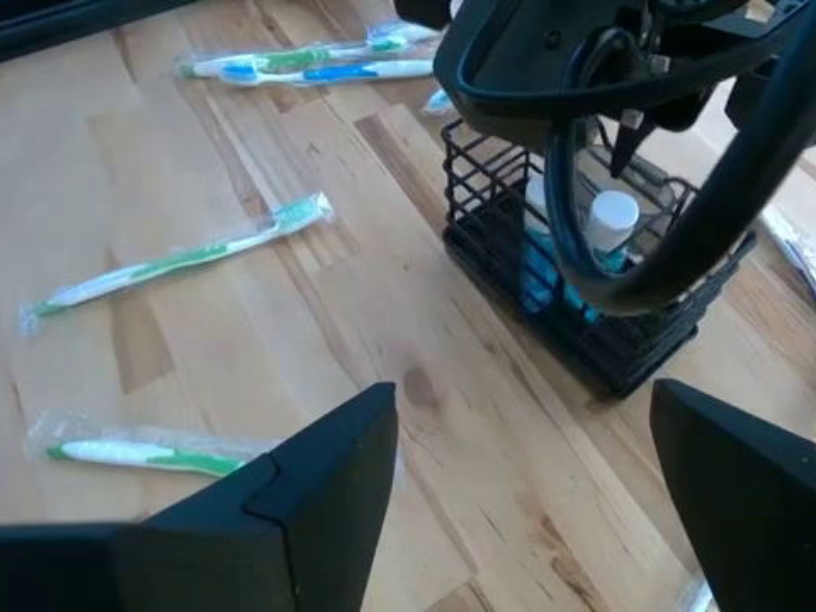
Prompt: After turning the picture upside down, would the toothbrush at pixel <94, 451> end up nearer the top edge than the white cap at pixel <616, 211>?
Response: yes

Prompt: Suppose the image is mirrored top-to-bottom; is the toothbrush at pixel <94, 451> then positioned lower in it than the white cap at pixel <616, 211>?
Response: no

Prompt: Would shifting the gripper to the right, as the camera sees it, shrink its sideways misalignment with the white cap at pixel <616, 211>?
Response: yes

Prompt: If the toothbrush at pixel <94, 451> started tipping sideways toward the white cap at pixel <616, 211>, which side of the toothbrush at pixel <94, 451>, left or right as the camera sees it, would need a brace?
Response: right

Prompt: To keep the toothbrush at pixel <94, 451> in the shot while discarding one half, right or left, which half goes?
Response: right

